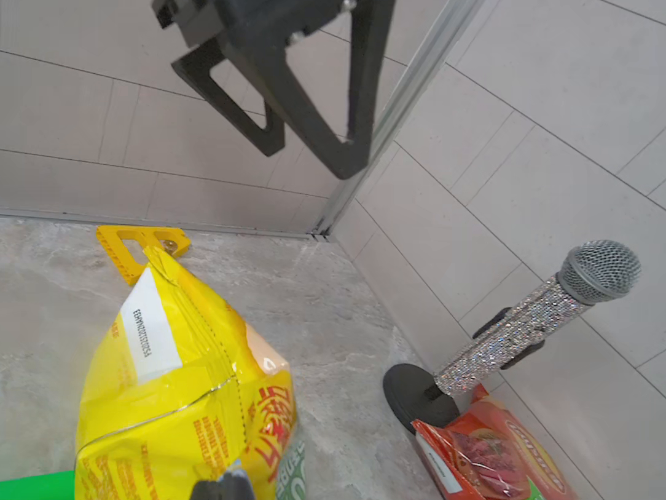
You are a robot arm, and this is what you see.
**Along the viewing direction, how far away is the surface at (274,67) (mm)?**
Maybe 160 millimetres.

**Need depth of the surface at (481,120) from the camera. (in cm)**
Depth: 69.7 centimetres.

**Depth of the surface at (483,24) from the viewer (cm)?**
That's 70.6 centimetres.

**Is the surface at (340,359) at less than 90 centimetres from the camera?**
Yep

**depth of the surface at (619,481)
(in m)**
It's about 0.560 metres away.

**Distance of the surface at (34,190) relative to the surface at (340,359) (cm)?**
51.0 centimetres or so.

